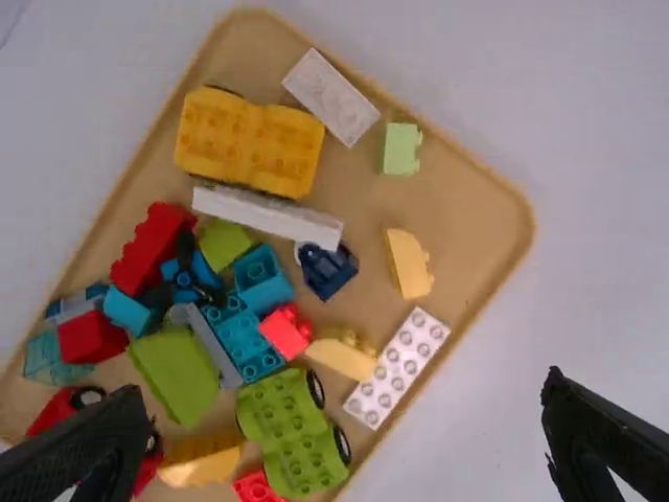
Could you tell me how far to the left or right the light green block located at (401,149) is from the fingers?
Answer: Roughly 38 mm right.
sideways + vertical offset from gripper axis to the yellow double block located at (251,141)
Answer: Aligning the claw with the yellow double block located at (251,141) in the tool frame takes 63 mm left and 20 mm up.
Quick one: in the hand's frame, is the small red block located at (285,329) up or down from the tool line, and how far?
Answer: The gripper's vertical error to the small red block located at (285,329), expressed in its own frame, is 97 mm down.
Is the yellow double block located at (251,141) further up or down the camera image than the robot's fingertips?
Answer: The yellow double block located at (251,141) is further up in the camera image.
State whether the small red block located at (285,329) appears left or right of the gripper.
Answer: Left, no doubt.
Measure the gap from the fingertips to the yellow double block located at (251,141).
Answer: approx 220 mm
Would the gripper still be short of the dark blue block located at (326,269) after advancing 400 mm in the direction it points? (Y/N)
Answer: N.
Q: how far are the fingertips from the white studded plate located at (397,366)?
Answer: I estimate 220 mm.
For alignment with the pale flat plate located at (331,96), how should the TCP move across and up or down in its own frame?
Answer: Move the gripper 8 mm left and 47 mm up.
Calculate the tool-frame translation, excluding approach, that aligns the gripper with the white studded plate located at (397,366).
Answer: To line the gripper up with the white studded plate located at (397,366) in its own frame, it should move 40 mm right and 137 mm down.
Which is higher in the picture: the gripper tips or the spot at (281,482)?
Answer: The gripper tips are higher in the picture.
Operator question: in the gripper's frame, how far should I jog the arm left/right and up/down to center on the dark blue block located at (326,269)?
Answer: To line the gripper up with the dark blue block located at (326,269) in its own frame, it should move 12 mm left and 55 mm down.
